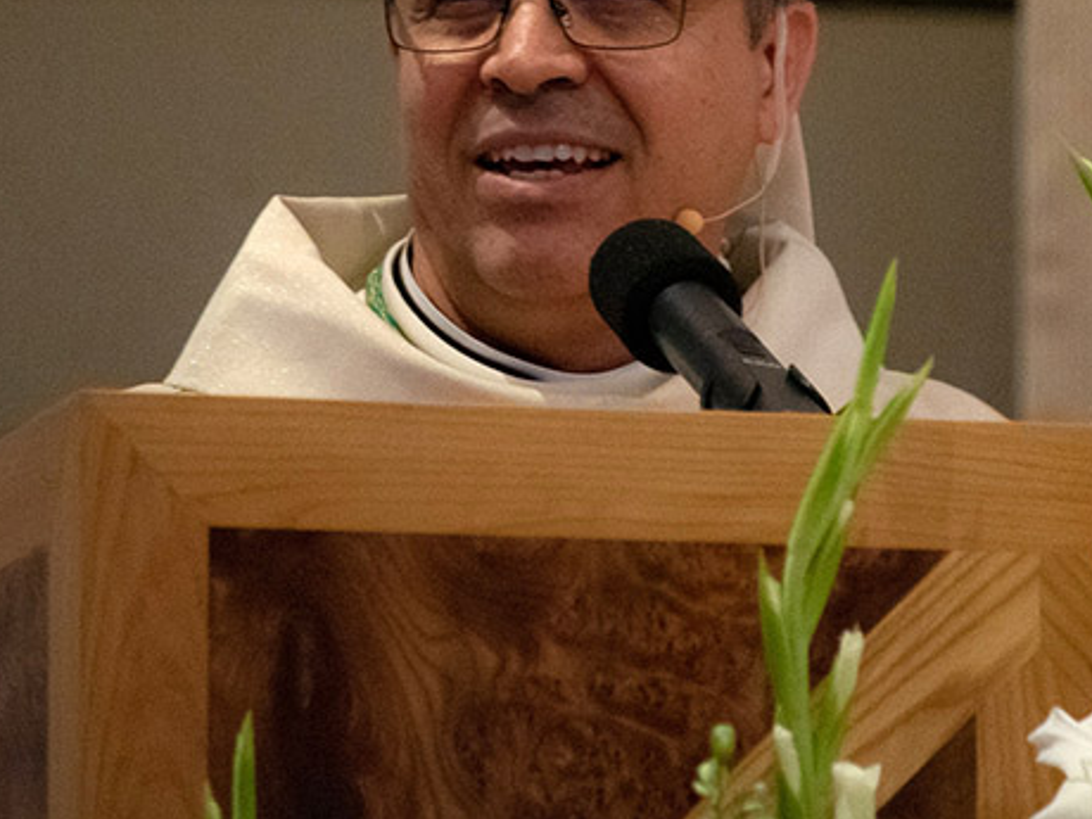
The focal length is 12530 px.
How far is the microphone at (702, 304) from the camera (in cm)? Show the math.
Edge pixels: (594, 253), (830, 410)
Physical size across the view ~ 10.2 cm
Size in the image = sqrt((830 - 594)**2 + (410 - 253)**2) = 283 px
Distance = focal length * physical size / size in the image = 12530 * 10.2 / 283 = 451.6 cm
